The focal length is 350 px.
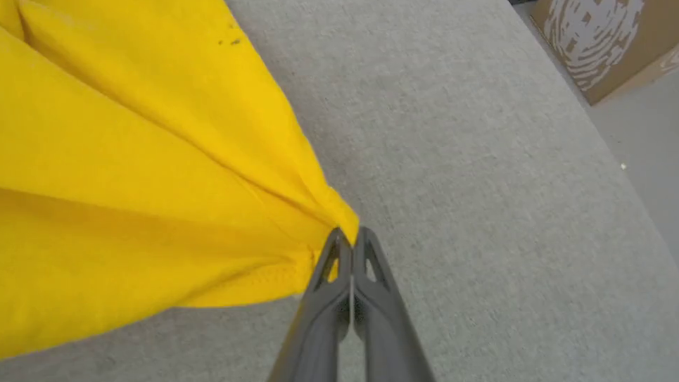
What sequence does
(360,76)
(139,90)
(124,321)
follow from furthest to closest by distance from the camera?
(360,76)
(139,90)
(124,321)

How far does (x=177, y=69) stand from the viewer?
16.0 cm

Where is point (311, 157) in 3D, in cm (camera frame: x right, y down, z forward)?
(-1.2, -1.4, 14.7)

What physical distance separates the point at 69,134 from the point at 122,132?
0.018 m

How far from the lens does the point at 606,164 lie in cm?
19.8

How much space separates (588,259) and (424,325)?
0.318 ft

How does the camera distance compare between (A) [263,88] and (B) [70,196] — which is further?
(A) [263,88]

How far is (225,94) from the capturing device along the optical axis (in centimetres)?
15.9

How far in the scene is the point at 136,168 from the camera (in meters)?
0.139

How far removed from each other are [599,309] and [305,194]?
0.508 ft

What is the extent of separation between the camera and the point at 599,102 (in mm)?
623

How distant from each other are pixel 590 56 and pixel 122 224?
2.449 ft

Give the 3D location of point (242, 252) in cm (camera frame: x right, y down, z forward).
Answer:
(-3.9, 2.5, 14.1)

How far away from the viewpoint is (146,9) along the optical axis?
0.551 ft

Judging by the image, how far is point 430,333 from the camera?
0.492 ft

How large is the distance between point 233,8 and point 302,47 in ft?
0.152

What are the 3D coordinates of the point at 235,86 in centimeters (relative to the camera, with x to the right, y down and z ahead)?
(-4.7, -4.7, 15.9)

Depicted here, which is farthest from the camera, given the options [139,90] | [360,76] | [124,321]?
[360,76]

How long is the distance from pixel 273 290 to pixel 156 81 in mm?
104

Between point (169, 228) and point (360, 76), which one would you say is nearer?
point (169, 228)

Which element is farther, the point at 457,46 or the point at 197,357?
the point at 457,46

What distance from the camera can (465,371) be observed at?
0.147m

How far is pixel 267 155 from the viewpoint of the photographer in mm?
150
